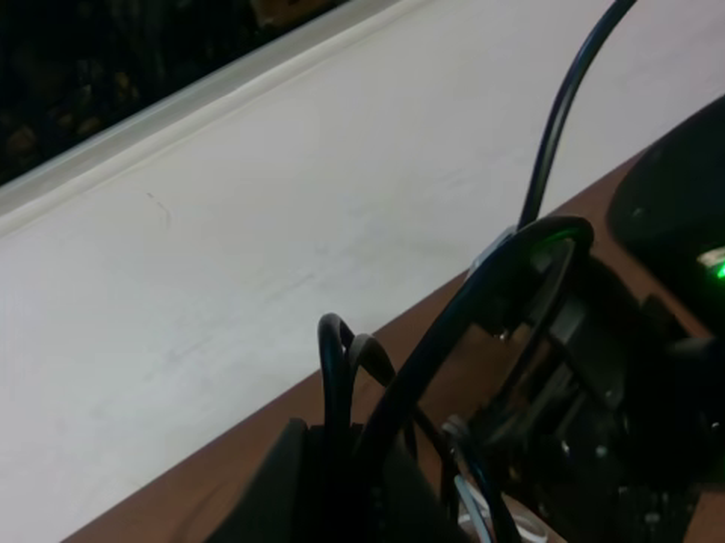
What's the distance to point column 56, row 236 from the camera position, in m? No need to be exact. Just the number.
0.43
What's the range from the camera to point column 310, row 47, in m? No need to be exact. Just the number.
0.46
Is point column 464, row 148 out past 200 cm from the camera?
No
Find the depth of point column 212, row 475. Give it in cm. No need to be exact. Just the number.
59
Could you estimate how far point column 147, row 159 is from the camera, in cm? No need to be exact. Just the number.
44
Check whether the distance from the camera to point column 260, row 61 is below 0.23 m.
No
